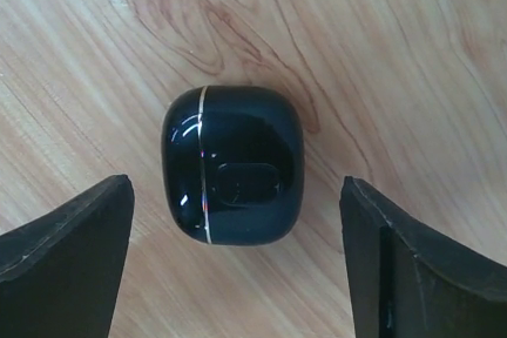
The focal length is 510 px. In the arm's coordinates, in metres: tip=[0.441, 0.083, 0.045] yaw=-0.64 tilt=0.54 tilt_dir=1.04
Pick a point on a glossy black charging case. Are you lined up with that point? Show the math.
Glossy black charging case: pixel (232, 163)
Where the gripper would land: (229, 191)
Error right in the image ≈ 0.001 m
Error up in the image ≈ 0.009 m
Image right, in the arm's axes = (cos(yaw), sin(yaw)) = (cos(-0.64), sin(-0.64)) = (0.802, -0.597)
Image up, in the arm's axes = (-sin(yaw), cos(yaw)) = (0.597, 0.802)
Move = error right * image right + error up * image up = 0.001 * (0.802, -0.597) + 0.009 * (0.597, 0.802) = (0.006, 0.007) m
Goal = tip + move = (0.441, 0.083) + (0.006, 0.007) = (0.447, 0.090) m
Length of the move = sqrt(0.006^2 + 0.007^2) = 0.009 m
Lined up (within 0.02 m)? 0.009 < 0.02, so yes
